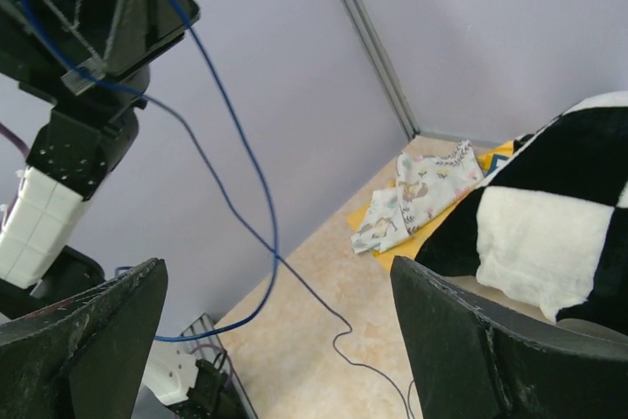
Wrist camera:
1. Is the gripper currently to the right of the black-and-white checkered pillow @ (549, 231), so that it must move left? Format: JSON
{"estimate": false}
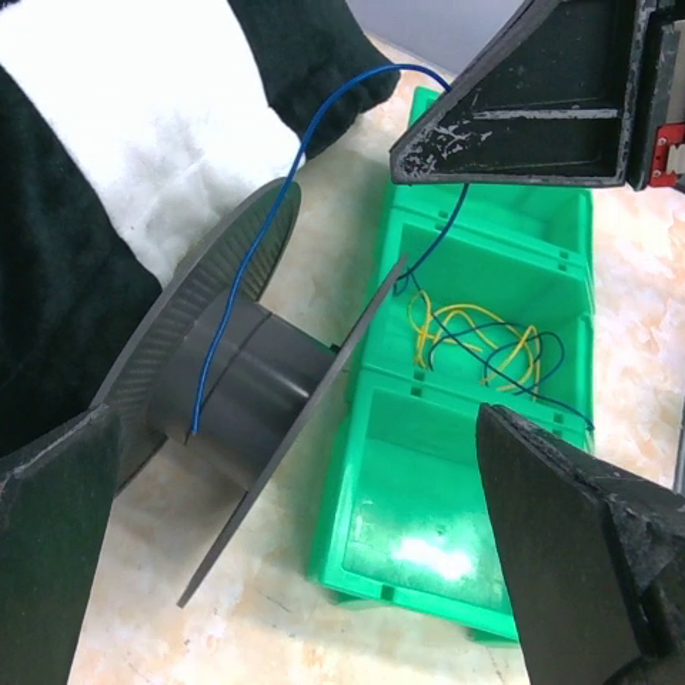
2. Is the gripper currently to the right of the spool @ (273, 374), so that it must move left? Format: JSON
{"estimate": true}
